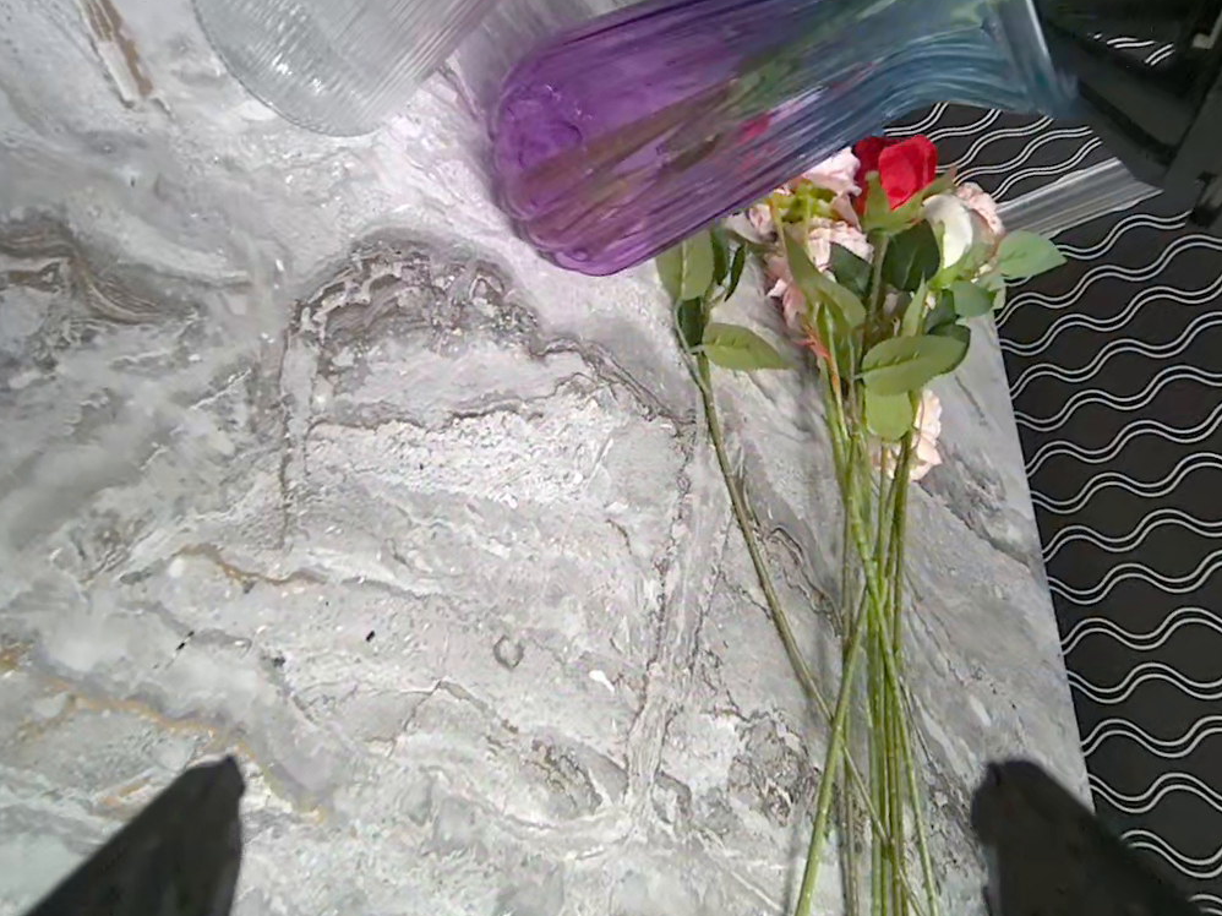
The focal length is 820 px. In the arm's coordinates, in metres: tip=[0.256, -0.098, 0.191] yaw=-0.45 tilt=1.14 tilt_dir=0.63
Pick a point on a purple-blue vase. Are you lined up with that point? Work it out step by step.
Purple-blue vase: at (705, 91)
Where the gripper would land if lowered vertically: (91, 801)
Gap right in the image ≈ 0.118 m
Gap up in the image ≈ 0.219 m
Image right, in the arm's axes = (cos(yaw), sin(yaw)) = (cos(-0.45), sin(-0.45)) = (0.900, -0.435)
Image up, in the arm's axes = (-sin(yaw), cos(yaw)) = (0.435, 0.900)
Move = gap right × image right + gap up × image up = 0.118 × (0.900, -0.435) + 0.219 × (0.435, 0.900) = (0.201, 0.146) m
New position = tip + move = (0.256, -0.098) + (0.201, 0.146) = (0.457, 0.048) m
Distance to move = √(0.201² + 0.146²) = 0.248 m
Lined up (within 0.02 m)? 0.248 ≥ 0.02, so no
